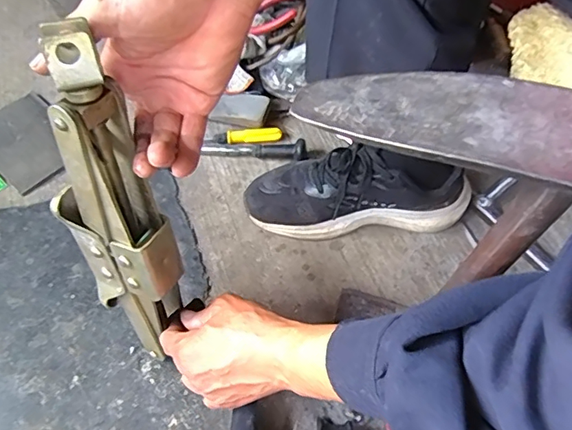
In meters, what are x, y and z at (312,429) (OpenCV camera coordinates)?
(0.025, 0.200, 0.447)

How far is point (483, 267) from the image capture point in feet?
0.849

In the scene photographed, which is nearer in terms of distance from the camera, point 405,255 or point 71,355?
point 71,355

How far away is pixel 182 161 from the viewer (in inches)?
13.21

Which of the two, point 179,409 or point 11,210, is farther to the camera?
point 11,210

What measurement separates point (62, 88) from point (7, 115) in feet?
1.447

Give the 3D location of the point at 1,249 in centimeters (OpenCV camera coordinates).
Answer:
(-32.7, 4.0, 54.6)

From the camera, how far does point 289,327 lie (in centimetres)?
36.4

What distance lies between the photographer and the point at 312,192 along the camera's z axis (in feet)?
1.827

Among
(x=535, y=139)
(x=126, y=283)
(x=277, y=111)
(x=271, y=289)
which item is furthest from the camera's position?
(x=277, y=111)

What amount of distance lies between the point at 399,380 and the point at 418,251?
384mm

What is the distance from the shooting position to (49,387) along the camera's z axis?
0.459 m

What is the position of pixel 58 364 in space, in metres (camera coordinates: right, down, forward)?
(-0.229, 0.150, 0.474)

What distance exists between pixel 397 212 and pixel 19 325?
0.428 m

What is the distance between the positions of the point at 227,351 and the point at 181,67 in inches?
8.35

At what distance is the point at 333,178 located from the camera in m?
0.545

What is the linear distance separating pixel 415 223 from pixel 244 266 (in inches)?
8.05

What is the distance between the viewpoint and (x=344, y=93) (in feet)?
0.735

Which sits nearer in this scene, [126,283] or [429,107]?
[429,107]

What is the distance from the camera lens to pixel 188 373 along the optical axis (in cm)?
38.9

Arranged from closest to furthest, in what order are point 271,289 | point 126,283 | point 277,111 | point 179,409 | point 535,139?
1. point 535,139
2. point 126,283
3. point 179,409
4. point 271,289
5. point 277,111

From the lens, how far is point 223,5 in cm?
32.2

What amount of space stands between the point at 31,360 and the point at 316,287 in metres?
0.308
